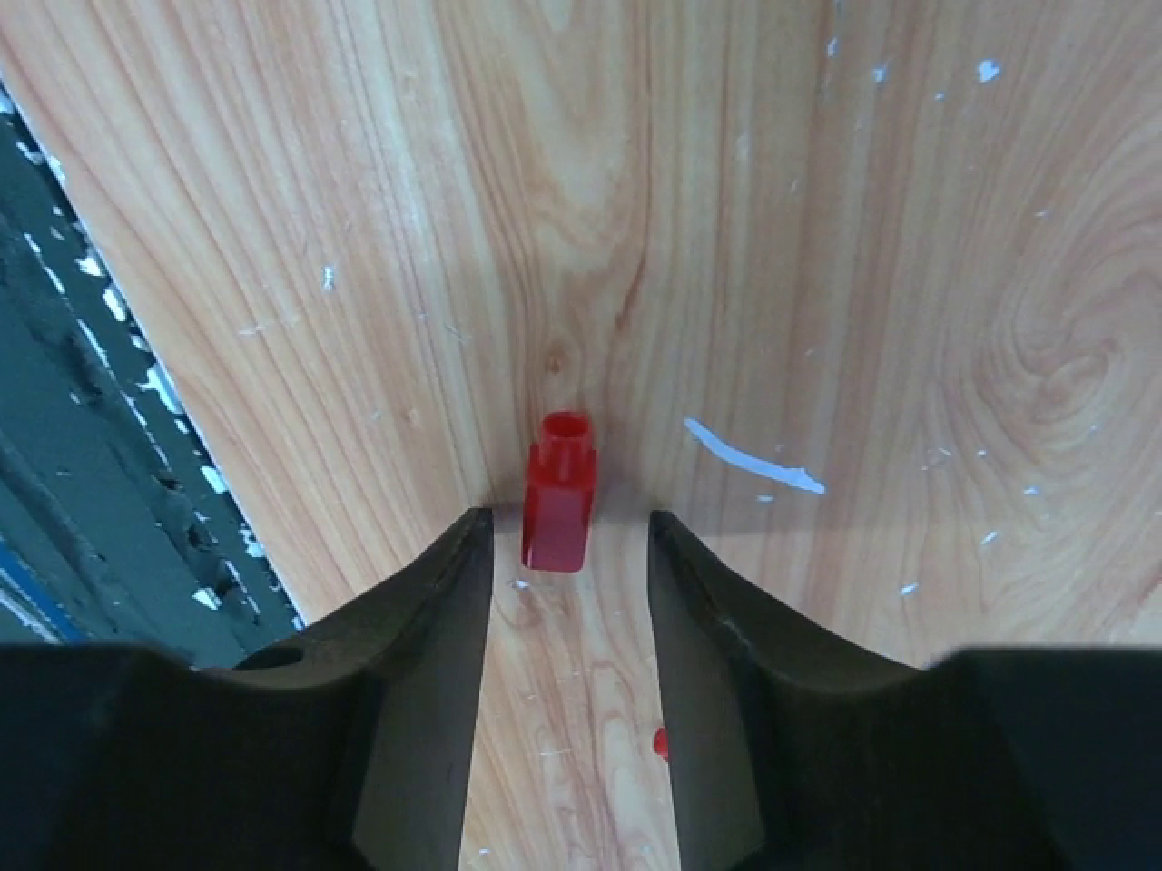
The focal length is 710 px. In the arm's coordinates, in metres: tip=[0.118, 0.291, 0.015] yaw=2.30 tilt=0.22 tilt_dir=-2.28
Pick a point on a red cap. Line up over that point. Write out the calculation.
Red cap: at (563, 461)
Going straight down, the gripper lands at: (545, 523)
Offset right in the picture ≈ 0.004 m
Offset up in the picture ≈ 0.023 m
Picture right, in the arm's axes = (cos(yaw), sin(yaw)) = (cos(2.30), sin(2.30)) = (-0.666, 0.746)
Picture up, in the arm's axes = (-sin(yaw), cos(yaw)) = (-0.746, -0.666)
Move = offset right × picture right + offset up × picture up = 0.004 × (-0.666, 0.746) + 0.023 × (-0.746, -0.666) = (-0.020, -0.012) m
New position = tip + move = (0.118, 0.291) + (-0.020, -0.012) = (0.098, 0.279) m
Length of the move = √((-0.020)² + (-0.012)²) = 0.023 m
Lined up to begin with (within 0.02 m)? 0.023 ≥ 0.02, so no
